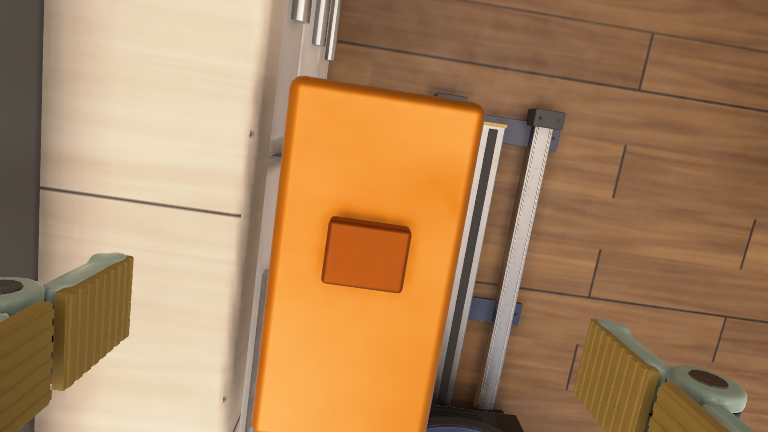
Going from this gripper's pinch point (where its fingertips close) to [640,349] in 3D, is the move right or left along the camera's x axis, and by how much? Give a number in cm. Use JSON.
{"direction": "right", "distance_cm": 9.6}

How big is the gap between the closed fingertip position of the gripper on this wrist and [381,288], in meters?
0.11

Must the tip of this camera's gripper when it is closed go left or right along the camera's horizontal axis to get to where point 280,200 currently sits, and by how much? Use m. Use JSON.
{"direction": "left", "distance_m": 0.055}

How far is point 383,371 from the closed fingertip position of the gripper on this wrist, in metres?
0.15

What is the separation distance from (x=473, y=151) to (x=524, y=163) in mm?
953

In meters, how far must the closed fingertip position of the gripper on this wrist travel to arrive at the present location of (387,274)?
0.11

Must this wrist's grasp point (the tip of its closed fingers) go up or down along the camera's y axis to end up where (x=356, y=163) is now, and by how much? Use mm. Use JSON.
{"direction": "up", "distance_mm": 75}

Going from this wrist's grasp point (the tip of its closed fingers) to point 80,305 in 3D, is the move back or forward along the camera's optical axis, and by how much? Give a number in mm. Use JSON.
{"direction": "back", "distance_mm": 42}

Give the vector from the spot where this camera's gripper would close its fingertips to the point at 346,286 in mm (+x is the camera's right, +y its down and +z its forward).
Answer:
(-14, 0, 109)

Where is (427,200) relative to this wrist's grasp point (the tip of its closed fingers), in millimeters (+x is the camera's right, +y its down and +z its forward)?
(35, -52, 115)

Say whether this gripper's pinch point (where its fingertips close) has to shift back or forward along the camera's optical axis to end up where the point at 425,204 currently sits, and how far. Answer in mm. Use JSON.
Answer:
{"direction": "forward", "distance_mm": 116}

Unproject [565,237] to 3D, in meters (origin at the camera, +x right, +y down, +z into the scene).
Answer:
(0.451, 0.053, 1.276)

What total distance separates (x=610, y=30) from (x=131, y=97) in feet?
3.77

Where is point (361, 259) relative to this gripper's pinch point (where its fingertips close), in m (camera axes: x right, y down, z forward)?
(-0.005, -0.017, 0.105)

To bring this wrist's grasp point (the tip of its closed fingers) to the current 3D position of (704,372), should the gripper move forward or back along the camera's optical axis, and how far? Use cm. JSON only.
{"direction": "back", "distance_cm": 3.9}

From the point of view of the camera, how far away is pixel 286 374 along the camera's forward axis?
1.103 feet

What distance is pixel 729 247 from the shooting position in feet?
4.24

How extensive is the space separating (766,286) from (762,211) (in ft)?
0.66

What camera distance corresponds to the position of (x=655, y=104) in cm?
121.7

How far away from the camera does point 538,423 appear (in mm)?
1377
